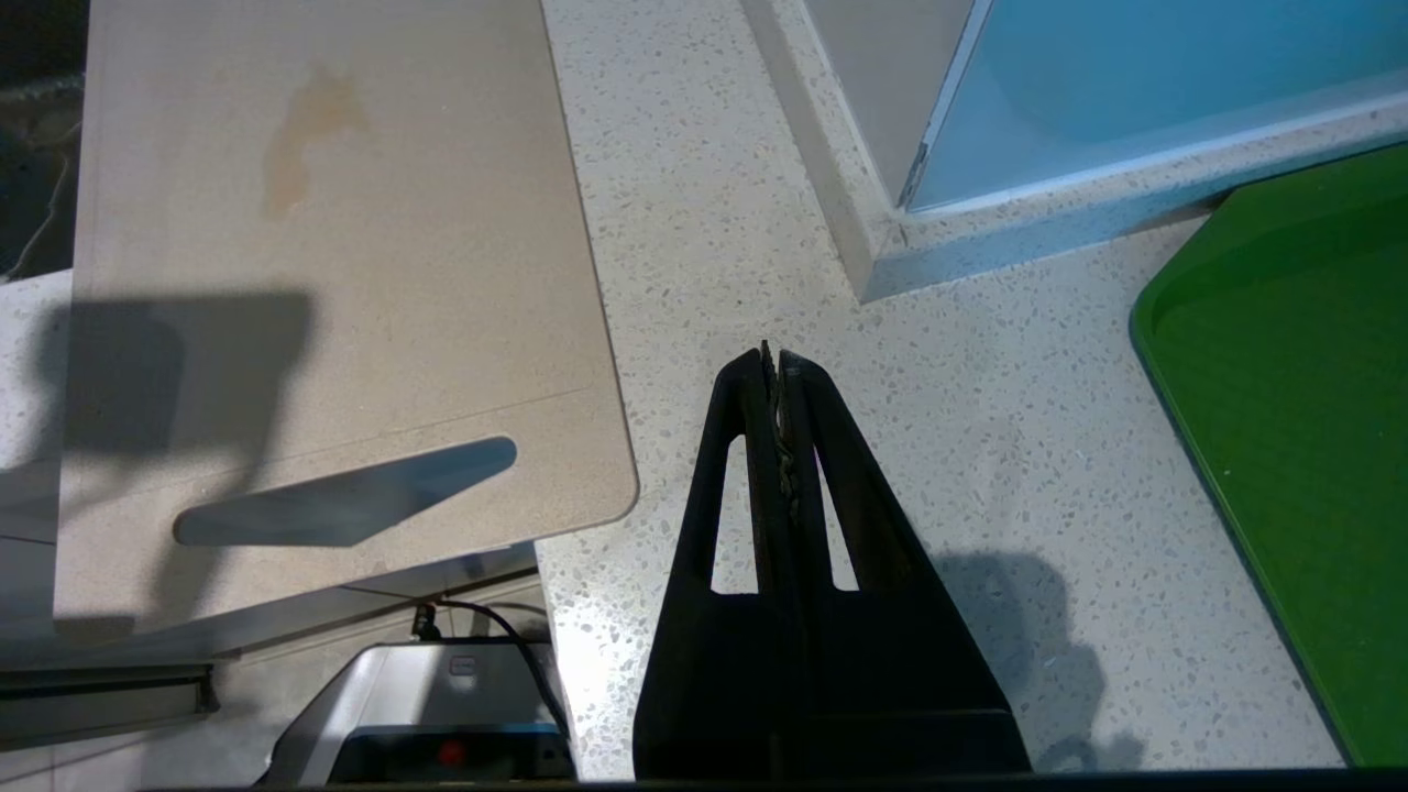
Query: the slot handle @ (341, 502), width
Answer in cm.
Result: 3.3 cm
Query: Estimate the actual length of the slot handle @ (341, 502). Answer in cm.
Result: 14.1 cm
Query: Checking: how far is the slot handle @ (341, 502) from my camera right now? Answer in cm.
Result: 31.2 cm
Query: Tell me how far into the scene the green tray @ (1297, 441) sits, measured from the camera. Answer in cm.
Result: 30.4 cm
